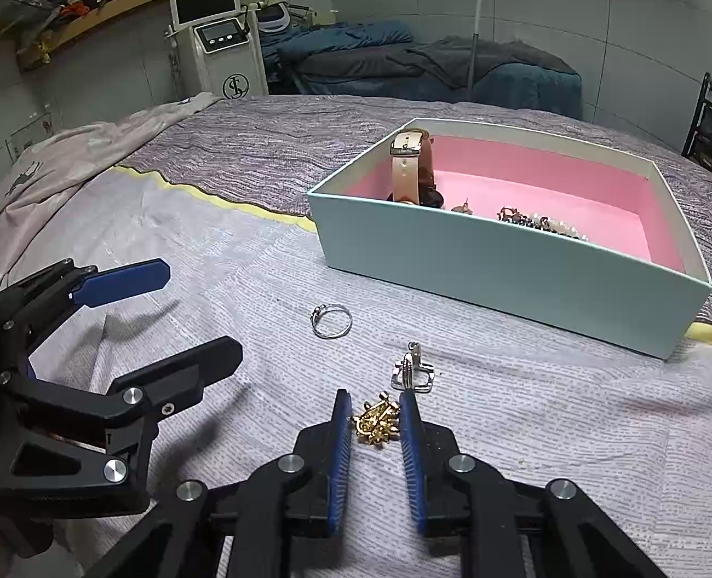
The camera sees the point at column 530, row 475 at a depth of 3.6 inches.
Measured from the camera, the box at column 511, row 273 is 5.4 inches away.
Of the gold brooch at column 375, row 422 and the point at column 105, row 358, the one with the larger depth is the point at column 105, row 358.
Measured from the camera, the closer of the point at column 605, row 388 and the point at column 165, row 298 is the point at column 605, row 388.
